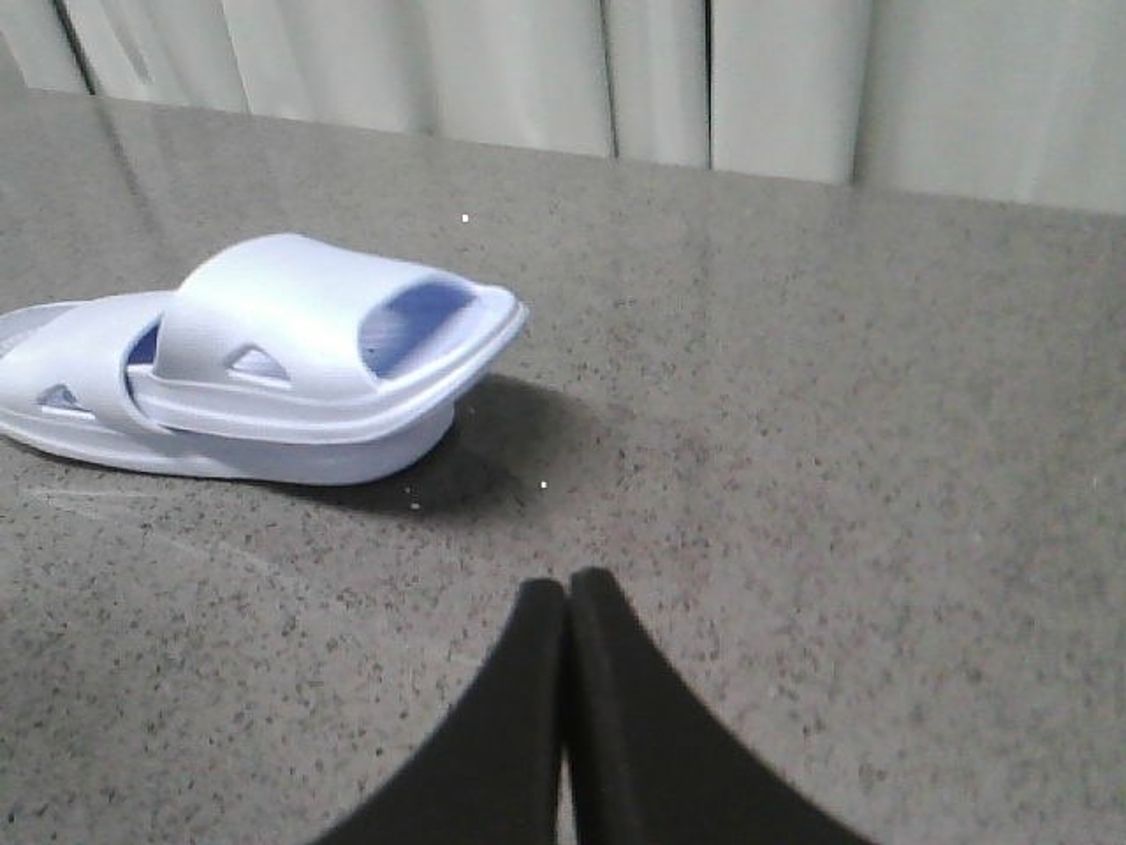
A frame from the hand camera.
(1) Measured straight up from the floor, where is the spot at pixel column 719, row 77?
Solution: It's 6.0 cm up.
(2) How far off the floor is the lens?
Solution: The camera is at 23.8 cm.
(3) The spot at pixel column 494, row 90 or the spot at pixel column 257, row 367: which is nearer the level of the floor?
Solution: It's the spot at pixel column 494, row 90.
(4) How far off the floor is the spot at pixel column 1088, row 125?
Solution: It's 4.5 cm up.
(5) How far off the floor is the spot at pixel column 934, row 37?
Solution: It's 8.5 cm up.
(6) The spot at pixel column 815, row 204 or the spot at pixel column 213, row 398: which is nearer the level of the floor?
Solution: It's the spot at pixel column 815, row 204.
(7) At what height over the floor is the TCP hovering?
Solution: The drop is 14.2 cm.
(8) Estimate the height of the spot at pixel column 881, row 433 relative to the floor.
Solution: It's 0.0 cm up.
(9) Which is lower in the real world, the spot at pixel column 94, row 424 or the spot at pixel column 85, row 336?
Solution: The spot at pixel column 94, row 424 is lower.
